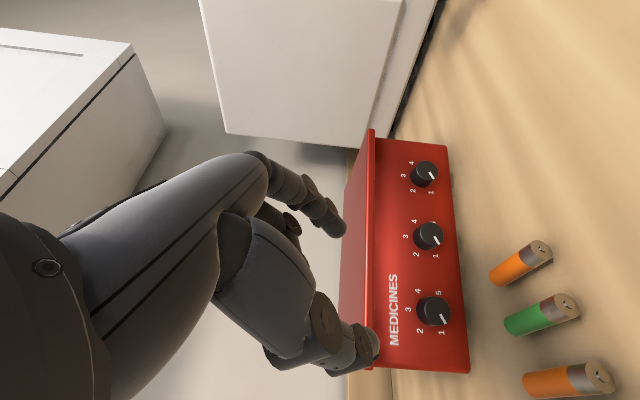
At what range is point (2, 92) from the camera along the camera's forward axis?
1.508 feet

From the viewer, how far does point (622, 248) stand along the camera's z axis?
0.473ft

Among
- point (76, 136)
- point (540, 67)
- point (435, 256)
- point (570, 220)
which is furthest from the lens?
point (76, 136)

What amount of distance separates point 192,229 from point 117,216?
0.056 ft

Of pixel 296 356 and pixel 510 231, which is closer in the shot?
pixel 296 356

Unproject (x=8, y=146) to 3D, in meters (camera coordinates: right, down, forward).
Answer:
(-0.420, -0.072, 0.387)

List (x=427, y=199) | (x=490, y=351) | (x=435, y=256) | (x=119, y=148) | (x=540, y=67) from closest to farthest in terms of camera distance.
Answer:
(x=540, y=67) → (x=490, y=351) → (x=435, y=256) → (x=427, y=199) → (x=119, y=148)

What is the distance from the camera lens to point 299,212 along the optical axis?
0.64m

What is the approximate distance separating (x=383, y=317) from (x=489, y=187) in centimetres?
15.1

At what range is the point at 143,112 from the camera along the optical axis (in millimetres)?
635

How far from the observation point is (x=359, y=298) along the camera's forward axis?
0.909 ft

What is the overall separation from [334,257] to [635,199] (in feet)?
1.54

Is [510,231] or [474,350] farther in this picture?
[474,350]

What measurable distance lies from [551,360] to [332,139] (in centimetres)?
47.3

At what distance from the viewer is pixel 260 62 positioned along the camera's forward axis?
0.46 m

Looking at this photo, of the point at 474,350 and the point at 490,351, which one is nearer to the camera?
the point at 490,351

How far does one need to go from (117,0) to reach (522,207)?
5.294ft

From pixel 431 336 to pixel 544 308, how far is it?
113mm

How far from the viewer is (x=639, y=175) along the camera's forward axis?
14.0 cm

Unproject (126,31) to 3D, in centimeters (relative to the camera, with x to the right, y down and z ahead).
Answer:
(-70.1, -61.1, 104.0)

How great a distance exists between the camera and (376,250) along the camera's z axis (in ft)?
0.94

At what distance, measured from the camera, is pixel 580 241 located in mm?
166

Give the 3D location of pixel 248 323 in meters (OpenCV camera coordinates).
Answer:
(-0.022, 0.038, 0.089)
